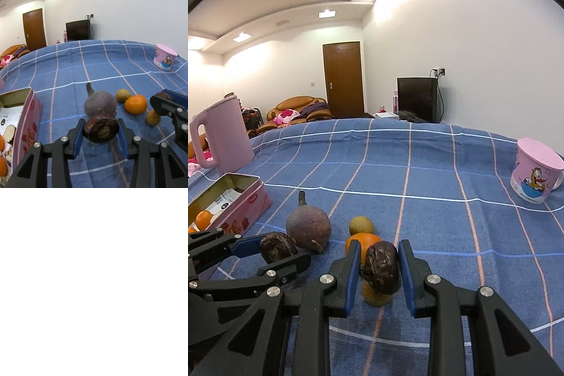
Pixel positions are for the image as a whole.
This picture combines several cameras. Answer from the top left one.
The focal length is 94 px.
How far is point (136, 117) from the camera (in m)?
0.155
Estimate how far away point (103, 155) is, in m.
0.110
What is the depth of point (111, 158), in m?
0.107
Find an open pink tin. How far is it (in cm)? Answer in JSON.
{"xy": [28, 115], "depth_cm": 11.2}
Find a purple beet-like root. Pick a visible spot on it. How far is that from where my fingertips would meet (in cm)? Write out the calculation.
Where the fingertips would meet: pixel (100, 121), depth ≈ 13.1 cm
Purple beet-like root: pixel (100, 104), depth ≈ 12.0 cm
Ahead = object depth − fingertip depth = 12.0 − 13.1 = -1.1 cm
Right of the fingertips ≈ 0.0 cm
Down from the fingertips ≈ -2.5 cm
Total distance = √(ahead² + right² + down²) = √((-1.1)² + 0.0² + (-2.5)²) = 2.7 cm
